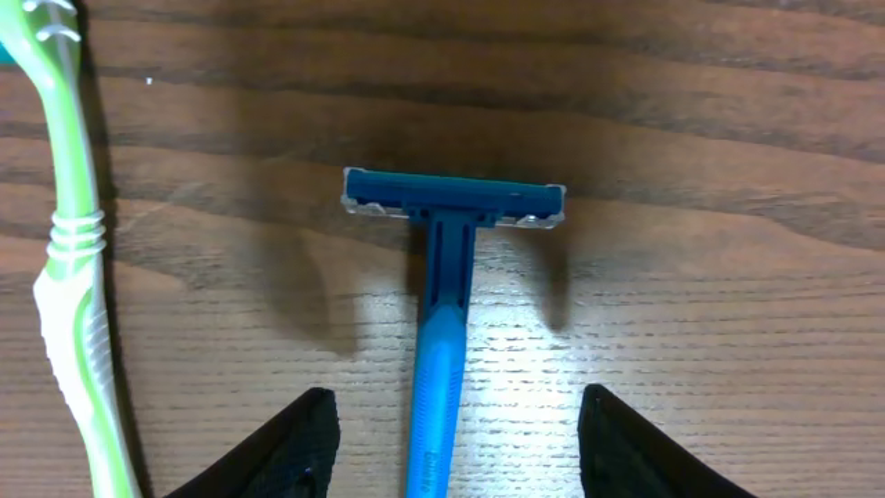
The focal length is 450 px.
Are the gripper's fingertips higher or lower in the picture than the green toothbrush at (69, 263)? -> Lower.
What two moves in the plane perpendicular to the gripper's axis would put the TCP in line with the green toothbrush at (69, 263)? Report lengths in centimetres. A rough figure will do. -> 8 centimetres to the left, 3 centimetres up.
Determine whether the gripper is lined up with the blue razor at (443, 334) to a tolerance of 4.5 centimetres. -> Yes.
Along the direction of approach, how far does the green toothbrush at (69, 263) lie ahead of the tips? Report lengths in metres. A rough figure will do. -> 0.01 metres.
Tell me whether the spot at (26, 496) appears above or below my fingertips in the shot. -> Below.
